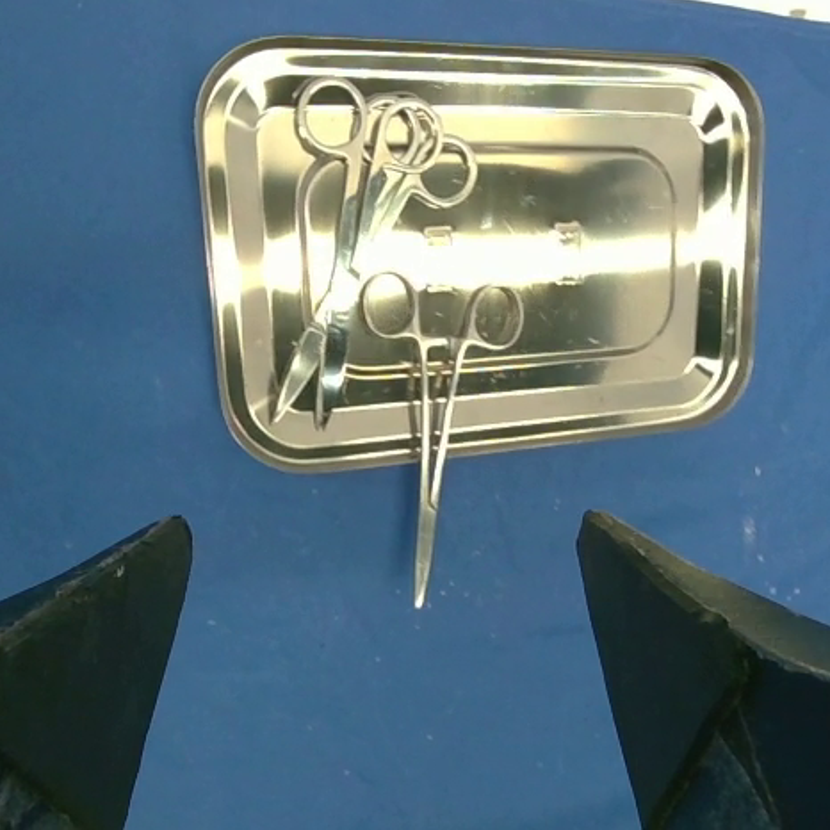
Along the gripper's axis, how far is the small shiny rectangular steel tray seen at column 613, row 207 ahead of the jaws? Roughly is fine. Don't use digits.
Nineteen centimetres.
Which way is the small shiny rectangular steel tray from the fingertips, left or right, and how far? Roughly is fine. Don't use digits.
Nine centimetres to the right.
